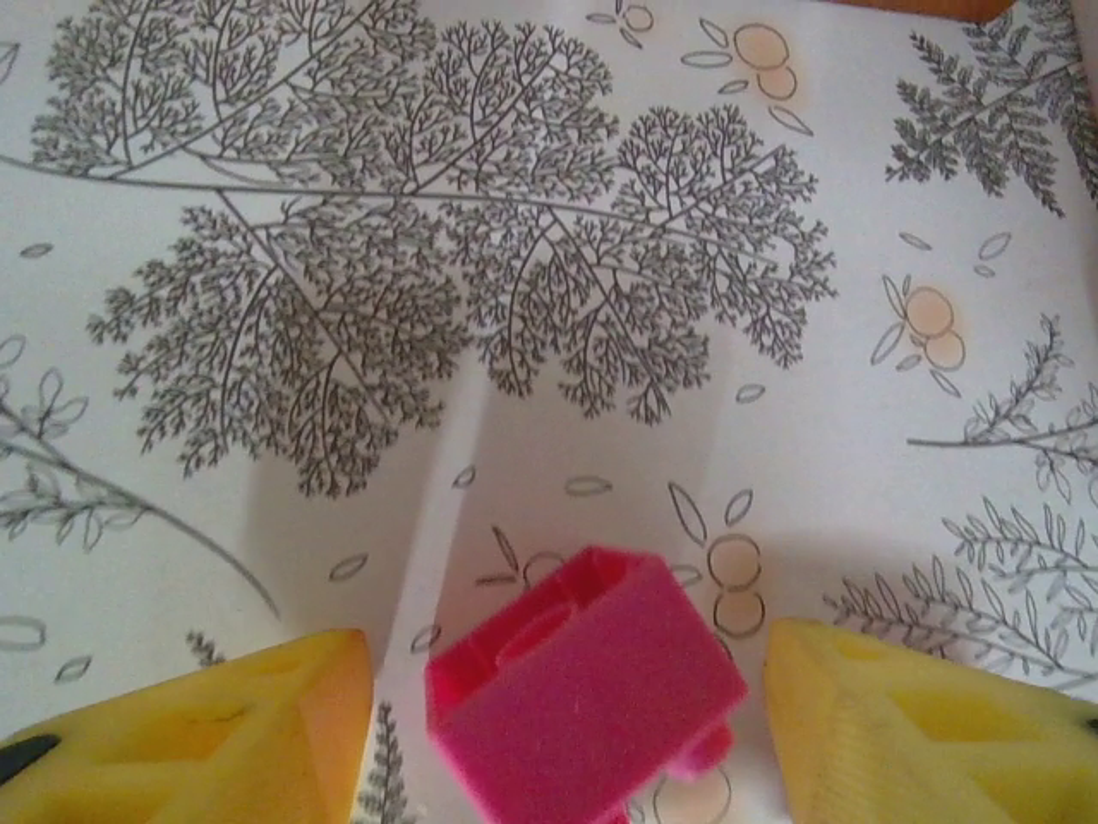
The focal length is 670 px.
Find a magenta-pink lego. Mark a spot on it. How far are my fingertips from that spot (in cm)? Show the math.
Where the fingertips would meet: at (567, 657), depth: about 9.4 cm
Magenta-pink lego: at (596, 685), depth: about 7.8 cm
Forward = object depth - fingertip depth = 7.8 - 9.4 = -1.6 cm
Right of the fingertips: about 0.3 cm
Down from the fingertips: about -0.2 cm
Total distance = sqrt(forward^2 + right^2 + down^2) = sqrt((-1.6)^2 + 0.3^2 + (-0.2)^2) = 1.6 cm
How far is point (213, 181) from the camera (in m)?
0.103
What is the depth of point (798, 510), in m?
0.114
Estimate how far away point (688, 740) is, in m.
0.078
